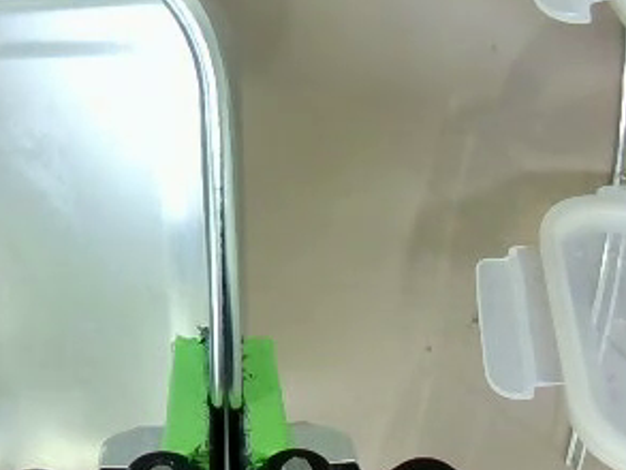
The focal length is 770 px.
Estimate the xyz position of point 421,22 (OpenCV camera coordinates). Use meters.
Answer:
(0.048, -0.089, 0.320)

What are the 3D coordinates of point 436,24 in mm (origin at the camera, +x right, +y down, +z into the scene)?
(55, -88, 320)

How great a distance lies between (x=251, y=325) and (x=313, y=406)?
2.04 inches

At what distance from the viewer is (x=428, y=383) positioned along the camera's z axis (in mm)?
366

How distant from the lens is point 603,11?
1.036 ft

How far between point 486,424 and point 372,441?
0.056 m

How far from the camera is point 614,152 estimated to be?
33.2cm

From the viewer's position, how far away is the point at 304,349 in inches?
14.31

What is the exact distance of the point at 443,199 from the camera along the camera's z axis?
34.1 centimetres

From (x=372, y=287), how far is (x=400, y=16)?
0.398 feet

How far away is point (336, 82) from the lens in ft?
1.078

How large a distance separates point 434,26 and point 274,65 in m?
0.071

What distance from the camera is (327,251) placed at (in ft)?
1.146

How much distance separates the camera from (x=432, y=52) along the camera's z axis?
1.061 feet

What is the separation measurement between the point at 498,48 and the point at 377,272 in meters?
0.113

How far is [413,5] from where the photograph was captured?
31.8 centimetres

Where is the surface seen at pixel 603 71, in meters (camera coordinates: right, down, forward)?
(0.131, -0.068, 0.322)
